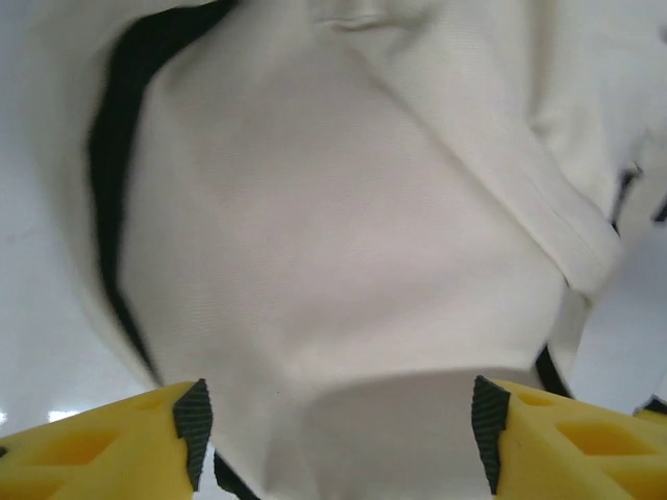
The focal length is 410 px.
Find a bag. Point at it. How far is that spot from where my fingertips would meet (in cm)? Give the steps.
Where the fingertips would meet: at (340, 401), depth ≈ 9.4 cm
Bag: at (337, 210), depth ≈ 18.5 cm
Ahead = object depth − fingertip depth = 18.5 − 9.4 = 9.1 cm
Right of the fingertips ≈ 0.0 cm
Down from the fingertips ≈ -5.2 cm
Total distance = √(ahead² + right² + down²) = √(9.1² + 0.0² + (-5.2)²) = 10.5 cm
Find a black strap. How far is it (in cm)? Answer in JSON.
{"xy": [147, 46], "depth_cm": 16.1}
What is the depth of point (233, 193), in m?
0.171
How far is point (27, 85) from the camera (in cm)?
15.6
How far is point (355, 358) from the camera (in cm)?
20.2
